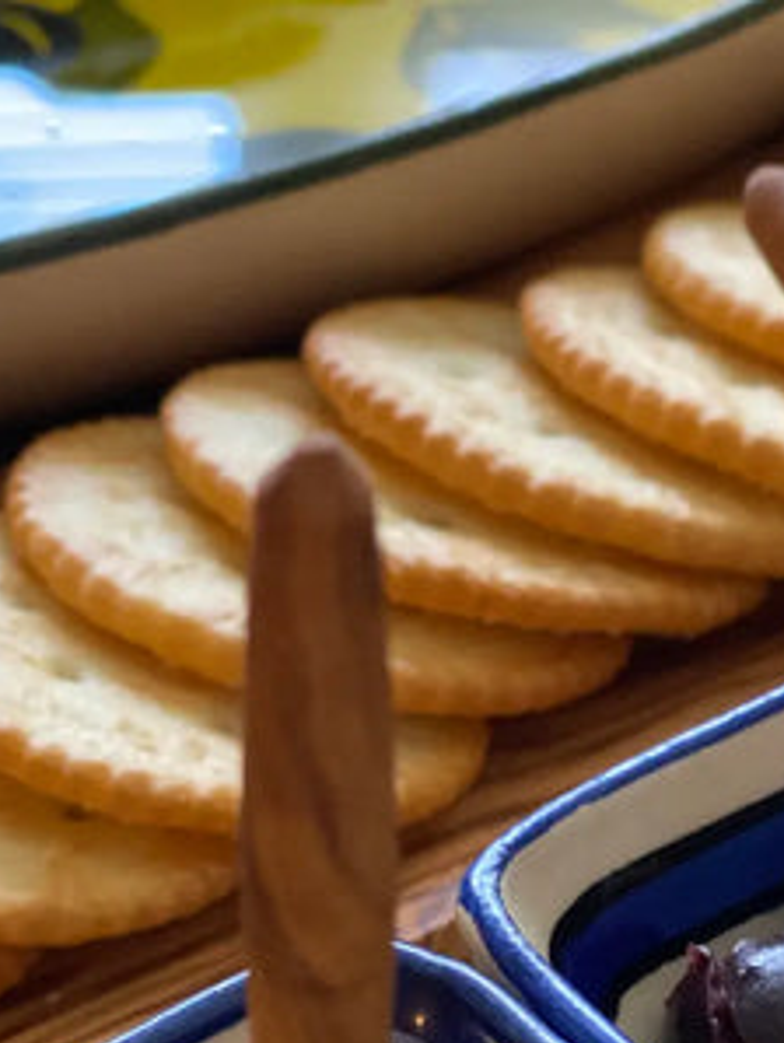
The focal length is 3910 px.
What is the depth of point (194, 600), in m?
0.251
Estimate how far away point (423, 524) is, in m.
0.253
